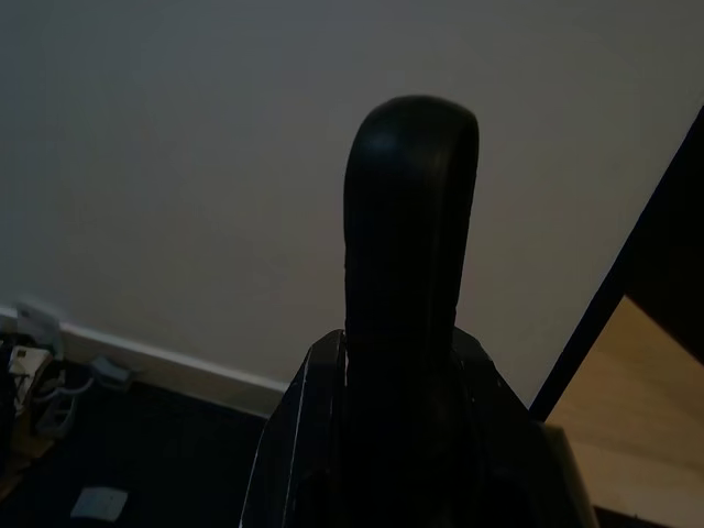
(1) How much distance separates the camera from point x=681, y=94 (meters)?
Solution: Approximately 0.434 meters.
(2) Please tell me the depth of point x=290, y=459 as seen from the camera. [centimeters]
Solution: About 6.1 centimeters.
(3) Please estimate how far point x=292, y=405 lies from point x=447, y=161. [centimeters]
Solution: About 4.3 centimeters apart.
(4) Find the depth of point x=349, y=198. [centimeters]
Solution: Approximately 6.6 centimeters.
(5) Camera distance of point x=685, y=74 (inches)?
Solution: Close to 16.8 inches.
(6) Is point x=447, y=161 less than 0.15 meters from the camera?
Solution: yes
